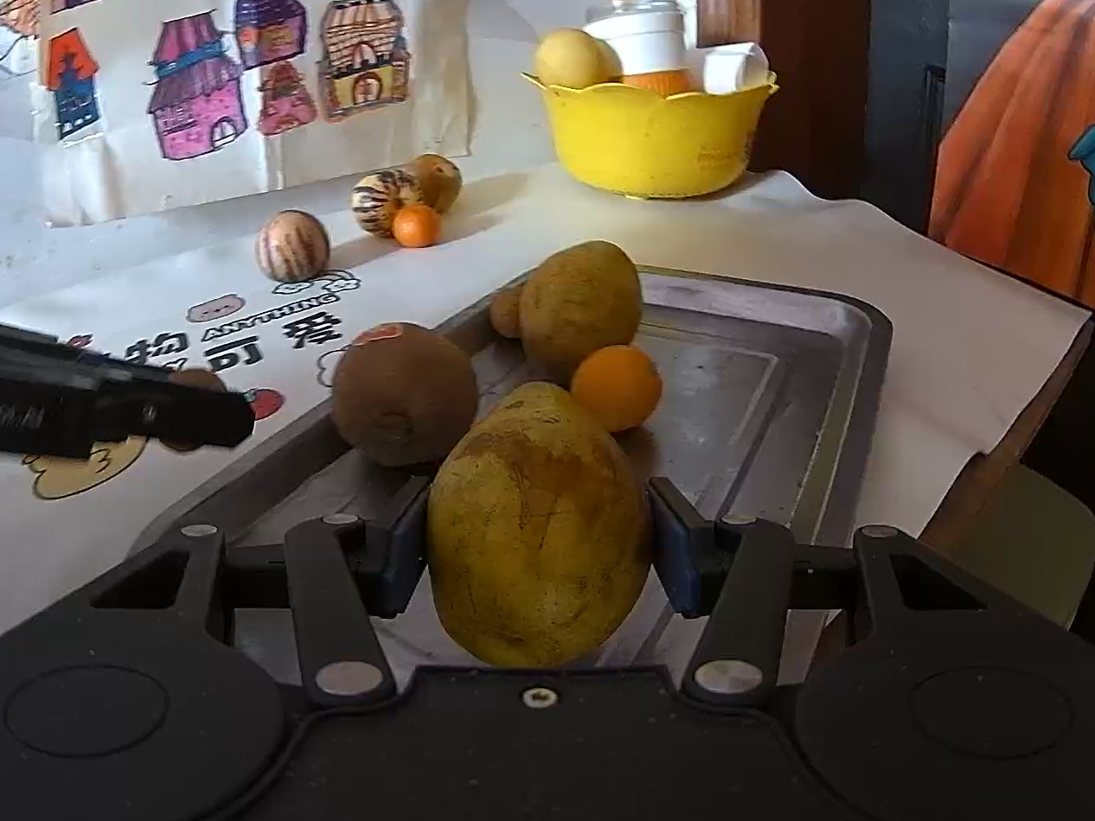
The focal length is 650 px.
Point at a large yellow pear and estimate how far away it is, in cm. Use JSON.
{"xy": [538, 519], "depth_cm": 10.8}
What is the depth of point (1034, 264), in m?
0.563
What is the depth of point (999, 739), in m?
0.039
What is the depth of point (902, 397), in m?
0.261
